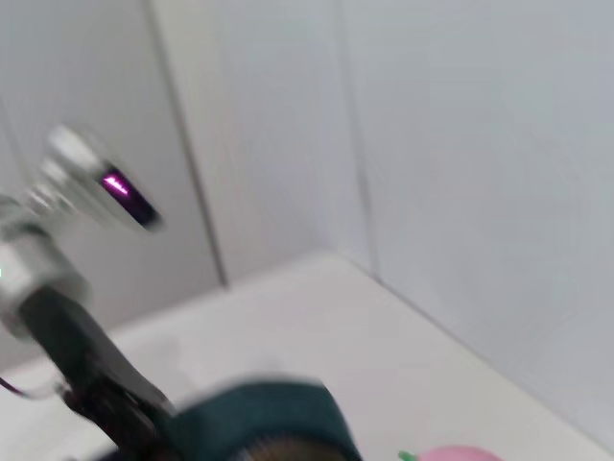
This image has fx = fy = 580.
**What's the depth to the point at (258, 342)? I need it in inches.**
Around 29.5 in.

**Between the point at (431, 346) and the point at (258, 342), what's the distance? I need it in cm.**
Around 21.9 cm.

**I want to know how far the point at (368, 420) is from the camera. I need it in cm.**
Around 59.1 cm.

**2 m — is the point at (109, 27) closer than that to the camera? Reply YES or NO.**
YES.

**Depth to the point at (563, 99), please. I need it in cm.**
Around 41.5 cm.

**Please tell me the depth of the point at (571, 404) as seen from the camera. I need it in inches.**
Around 20.7 in.

